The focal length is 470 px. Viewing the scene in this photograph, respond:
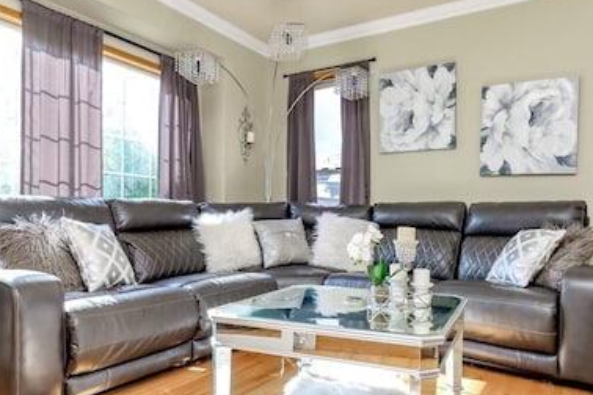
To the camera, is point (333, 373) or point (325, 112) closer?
point (333, 373)

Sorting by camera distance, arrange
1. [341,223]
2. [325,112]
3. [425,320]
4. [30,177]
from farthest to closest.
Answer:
1. [325,112]
2. [341,223]
3. [30,177]
4. [425,320]

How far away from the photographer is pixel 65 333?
2.00 meters

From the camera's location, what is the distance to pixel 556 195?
3.44m

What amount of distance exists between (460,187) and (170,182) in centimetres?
240

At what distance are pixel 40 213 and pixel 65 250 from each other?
254 millimetres

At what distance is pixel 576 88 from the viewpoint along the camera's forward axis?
3361 mm

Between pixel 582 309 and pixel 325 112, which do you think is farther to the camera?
pixel 325 112

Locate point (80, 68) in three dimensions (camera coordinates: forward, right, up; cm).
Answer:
(329, -147, 88)

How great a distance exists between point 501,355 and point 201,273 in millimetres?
1933

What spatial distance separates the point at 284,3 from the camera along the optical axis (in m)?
3.86

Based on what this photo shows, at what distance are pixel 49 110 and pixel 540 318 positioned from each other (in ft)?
10.3

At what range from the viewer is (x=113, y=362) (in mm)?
2159

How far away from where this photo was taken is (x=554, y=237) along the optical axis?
8.92 feet

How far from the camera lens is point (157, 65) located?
403 centimetres

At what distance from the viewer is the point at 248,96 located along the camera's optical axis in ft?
15.2

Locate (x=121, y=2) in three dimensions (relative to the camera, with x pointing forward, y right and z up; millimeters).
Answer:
(3310, -1198, 1336)

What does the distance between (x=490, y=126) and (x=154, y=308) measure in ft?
9.23

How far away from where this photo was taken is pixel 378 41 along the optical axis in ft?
13.9

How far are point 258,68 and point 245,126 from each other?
0.63 metres

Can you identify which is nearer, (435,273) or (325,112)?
(435,273)

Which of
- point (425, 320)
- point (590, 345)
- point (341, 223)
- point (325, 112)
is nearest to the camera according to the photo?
point (425, 320)

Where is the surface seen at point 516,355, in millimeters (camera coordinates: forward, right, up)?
(2440, 1164, -833)
